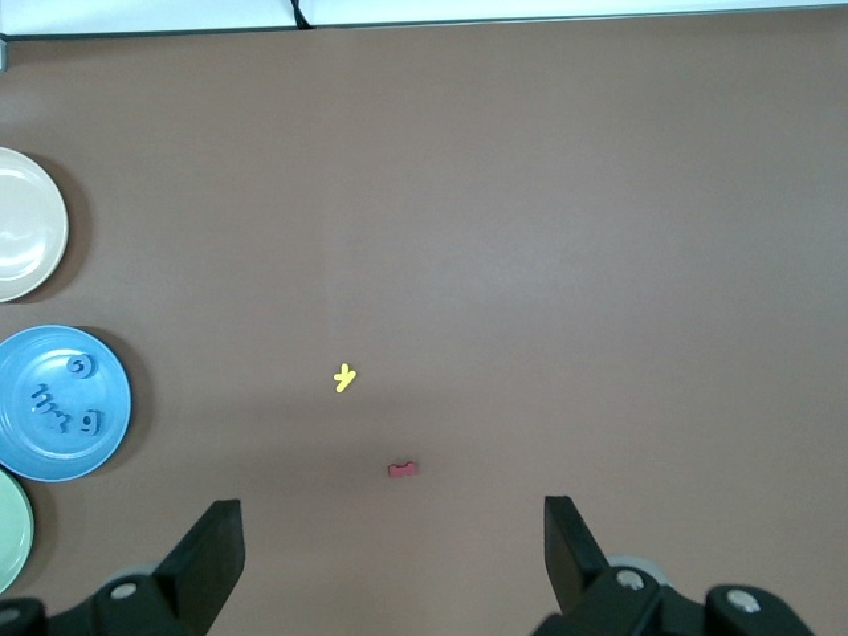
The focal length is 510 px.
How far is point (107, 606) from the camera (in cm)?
9.9
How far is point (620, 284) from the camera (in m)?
0.660
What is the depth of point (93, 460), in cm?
64.6
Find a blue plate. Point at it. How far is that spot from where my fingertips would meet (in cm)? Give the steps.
Where the fingertips would meet: at (393, 506), depth ≈ 16.4 cm
Blue plate: at (27, 444), depth ≈ 65.6 cm
Forward = object depth - fingertip depth = 65.6 - 16.4 = 49.2 cm
Right of the fingertips ≈ -50.6 cm
Down from the fingertips ≈ 10.1 cm
Total distance = √(forward² + right² + down²) = √(49.2² + (-50.6)² + 10.1²) = 71.3 cm
